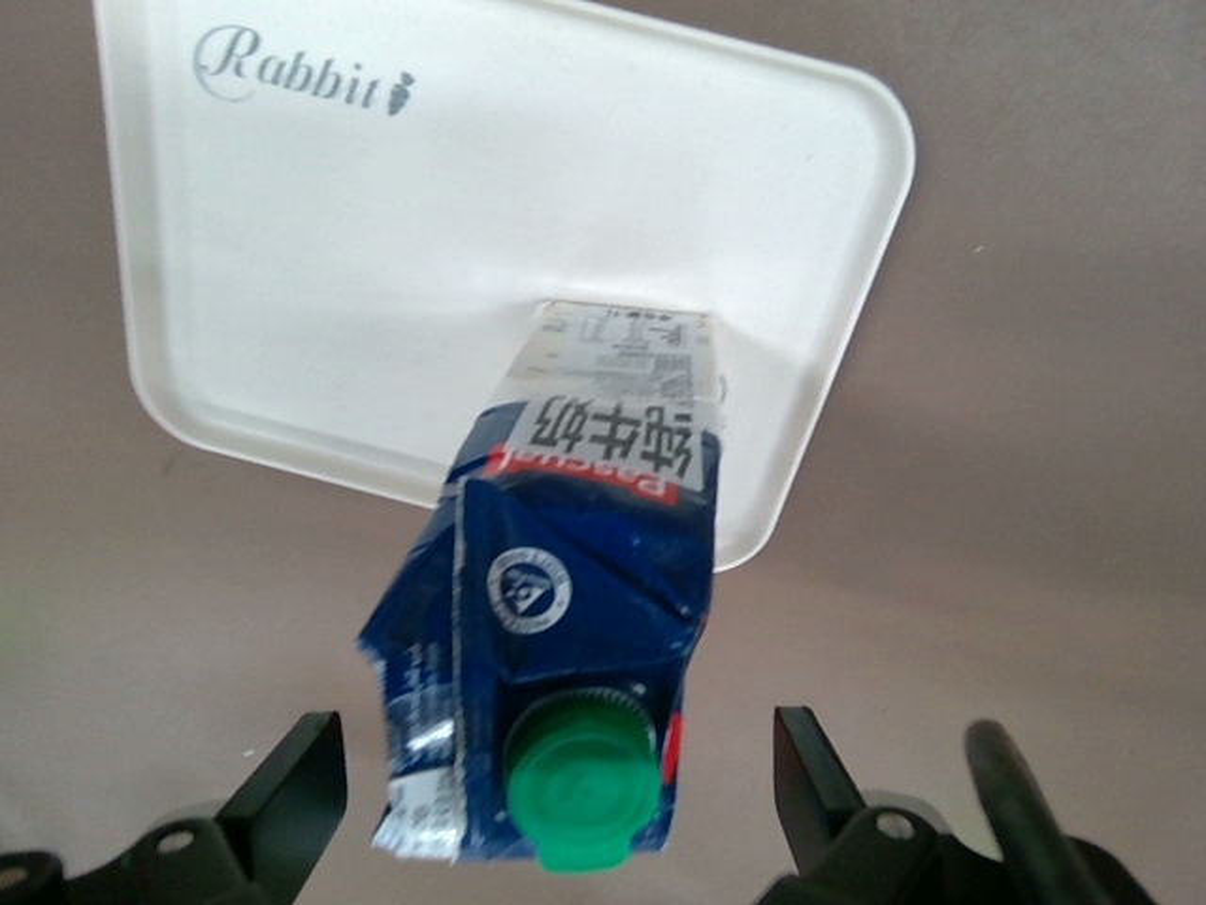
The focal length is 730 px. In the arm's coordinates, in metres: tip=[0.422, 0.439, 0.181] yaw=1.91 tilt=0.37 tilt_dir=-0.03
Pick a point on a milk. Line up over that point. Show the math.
Milk: at (575, 623)
Going straight down, the gripper lands at: (559, 720)
Offset right in the picture: about 0.005 m
Offset up in the picture: about 0.031 m
Picture right, in the arm's axes = (cos(yaw), sin(yaw)) = (cos(1.91), sin(1.91)) = (-0.333, 0.943)
Picture up, in the arm's axes = (-sin(yaw), cos(yaw)) = (-0.943, -0.333)
Move = offset right * picture right + offset up * picture up = 0.005 * (-0.333, 0.943) + 0.031 * (-0.943, -0.333) = (-0.031, -0.006) m
Goal = tip + move = (0.422, 0.439) + (-0.031, -0.006) = (0.391, 0.433) m
Length of the move = sqrt((-0.031)^2 + (-0.006)^2) = 0.032 m
Lined up before the move (within 0.02 m)? 0.032 >= 0.02, so no
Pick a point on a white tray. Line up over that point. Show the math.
White tray: at (340, 246)
Going straight down, the gripper lands at: (559, 720)
Offset right in the picture: about -0.122 m
Offset up in the picture: about 0.072 m
Picture right, in the arm's axes = (cos(yaw), sin(yaw)) = (cos(1.91), sin(1.91)) = (-0.333, 0.943)
Picture up, in the arm's axes = (-sin(yaw), cos(yaw)) = (-0.943, -0.333)
Move = offset right * picture right + offset up * picture up = -0.122 * (-0.333, 0.943) + 0.072 * (-0.943, -0.333) = (-0.027, -0.139) m
Goal = tip + move = (0.422, 0.439) + (-0.027, -0.139) = (0.395, 0.300) m
Length of the move = sqrt((-0.027)^2 + (-0.139)^2) = 0.142 m
Lined up before the move (within 0.02 m)? 0.142 >= 0.02, so no
